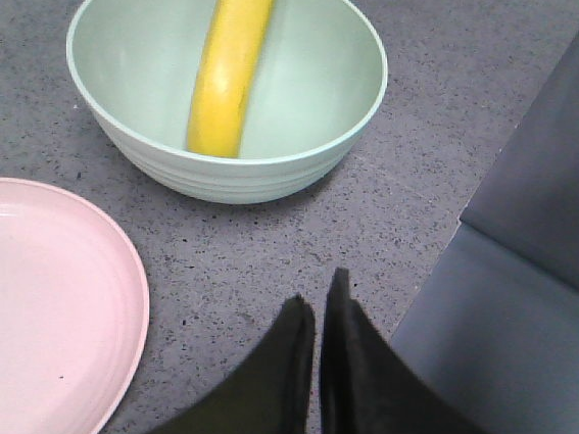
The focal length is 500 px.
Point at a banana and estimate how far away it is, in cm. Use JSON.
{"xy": [229, 75], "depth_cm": 35.2}
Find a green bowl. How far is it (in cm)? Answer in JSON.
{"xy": [245, 177], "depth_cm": 27.5}
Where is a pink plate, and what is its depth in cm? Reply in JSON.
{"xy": [56, 325], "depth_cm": 29.2}
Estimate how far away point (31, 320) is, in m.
0.291
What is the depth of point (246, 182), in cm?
28.1
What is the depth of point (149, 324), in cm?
30.5
